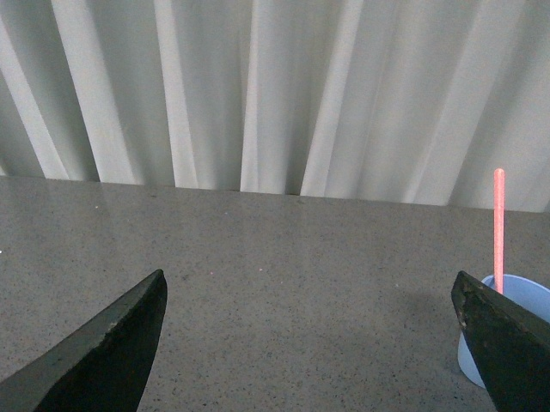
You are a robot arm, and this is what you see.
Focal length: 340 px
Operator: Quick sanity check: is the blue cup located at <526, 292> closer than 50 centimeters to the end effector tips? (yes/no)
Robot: Yes
